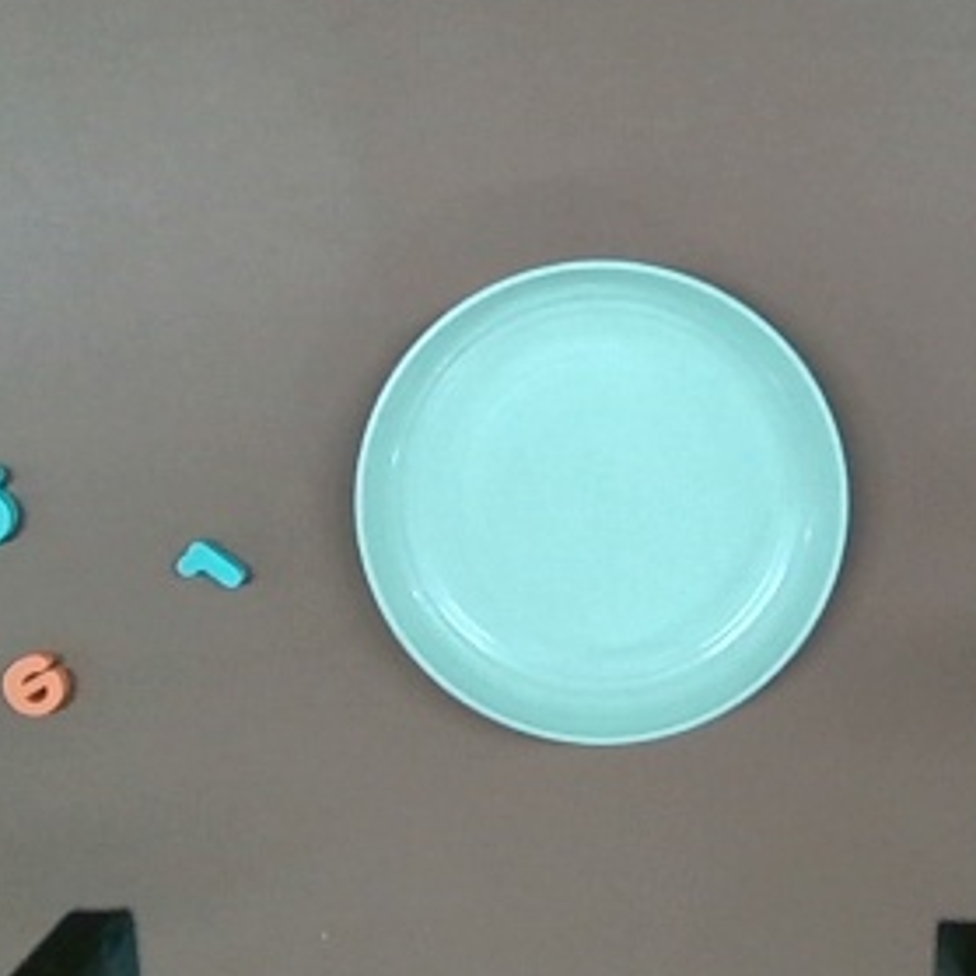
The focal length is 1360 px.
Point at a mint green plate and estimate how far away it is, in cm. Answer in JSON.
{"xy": [603, 467], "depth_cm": 56.8}
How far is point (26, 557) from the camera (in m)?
0.574
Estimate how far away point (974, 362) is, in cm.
56.7
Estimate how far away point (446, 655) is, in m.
0.568
